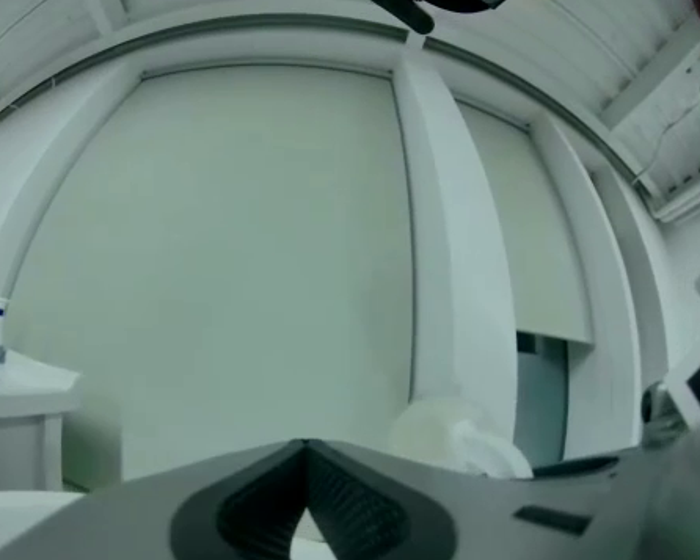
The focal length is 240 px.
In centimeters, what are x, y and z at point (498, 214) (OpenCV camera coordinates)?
(69.1, -32.2, 105.8)

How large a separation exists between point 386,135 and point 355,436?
1202 mm

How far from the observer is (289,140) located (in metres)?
0.960

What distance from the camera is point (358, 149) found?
1.002 meters

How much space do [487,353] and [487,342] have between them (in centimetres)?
2.7

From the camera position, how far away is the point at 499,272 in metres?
0.631

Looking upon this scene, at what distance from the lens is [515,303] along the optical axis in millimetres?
898

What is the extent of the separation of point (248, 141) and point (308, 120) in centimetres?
30.7

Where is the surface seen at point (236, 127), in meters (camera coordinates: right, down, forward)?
(-0.481, -0.716, 0.939)

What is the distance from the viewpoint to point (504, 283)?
61.9 cm

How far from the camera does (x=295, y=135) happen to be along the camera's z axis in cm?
97.8

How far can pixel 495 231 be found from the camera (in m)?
0.691

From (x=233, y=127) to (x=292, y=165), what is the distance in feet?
1.267

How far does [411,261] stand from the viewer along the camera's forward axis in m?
0.802

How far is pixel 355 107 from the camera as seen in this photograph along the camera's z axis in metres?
1.133

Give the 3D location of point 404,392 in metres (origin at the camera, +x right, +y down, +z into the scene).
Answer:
(0.167, 0.323, 0.642)
